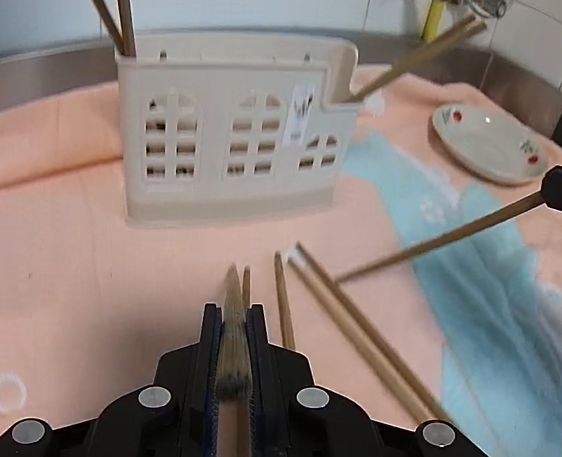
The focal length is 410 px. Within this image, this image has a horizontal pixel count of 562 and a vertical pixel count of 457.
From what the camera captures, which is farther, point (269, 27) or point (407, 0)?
point (407, 0)

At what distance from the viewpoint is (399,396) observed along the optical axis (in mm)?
250

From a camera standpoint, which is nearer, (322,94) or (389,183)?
(322,94)

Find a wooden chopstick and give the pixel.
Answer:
(232, 349)

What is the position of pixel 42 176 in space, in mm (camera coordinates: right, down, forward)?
(-223, -48, 336)

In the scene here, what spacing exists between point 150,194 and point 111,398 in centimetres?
16.1

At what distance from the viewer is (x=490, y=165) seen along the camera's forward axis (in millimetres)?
505

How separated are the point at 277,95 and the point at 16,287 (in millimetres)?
236

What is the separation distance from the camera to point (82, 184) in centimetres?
34.5

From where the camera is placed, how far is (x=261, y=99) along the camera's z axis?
0.277 meters

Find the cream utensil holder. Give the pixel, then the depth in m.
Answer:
[237,130], 0.289 m

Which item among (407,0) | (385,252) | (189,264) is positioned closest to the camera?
(189,264)

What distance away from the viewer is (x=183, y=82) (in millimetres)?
250

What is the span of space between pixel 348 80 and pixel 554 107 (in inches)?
17.94

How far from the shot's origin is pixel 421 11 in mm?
514

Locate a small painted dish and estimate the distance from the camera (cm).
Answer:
[490,143], 54.9 cm

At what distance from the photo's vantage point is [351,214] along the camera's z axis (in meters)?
0.387

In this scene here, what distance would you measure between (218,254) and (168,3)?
10.04 inches

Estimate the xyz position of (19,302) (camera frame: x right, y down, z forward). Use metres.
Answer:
(-0.182, 0.054, 0.242)

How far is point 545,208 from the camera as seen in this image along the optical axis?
0.458 m
